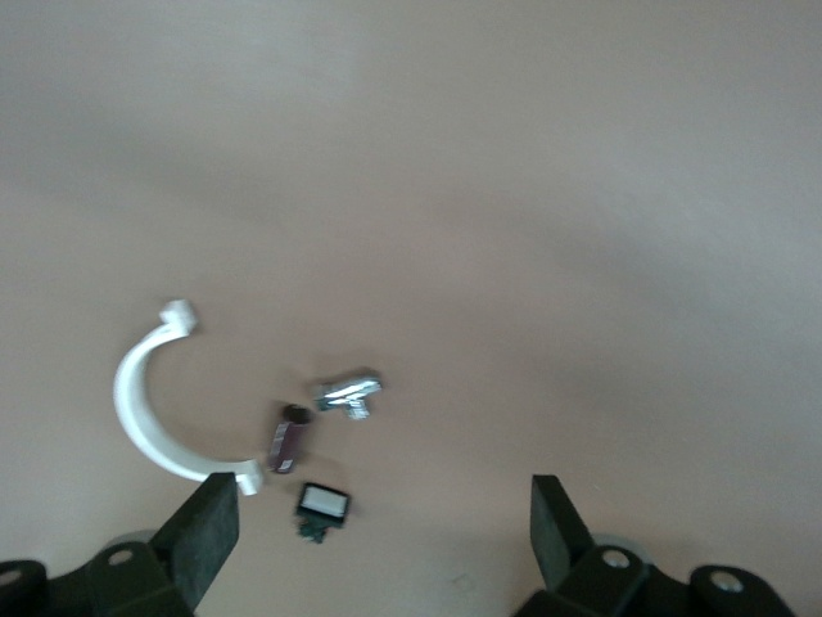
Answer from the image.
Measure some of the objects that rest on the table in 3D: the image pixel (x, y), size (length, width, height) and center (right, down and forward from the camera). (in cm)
1. silver metal connector: [348, 392]; [5.9, 3.9, 1.9]; [-5.8, 7.8, 45.7] cm
2. dark cylindrical capacitor: [296, 419]; [6.1, 2.5, 2.7]; [-11.5, 12.2, 47.0] cm

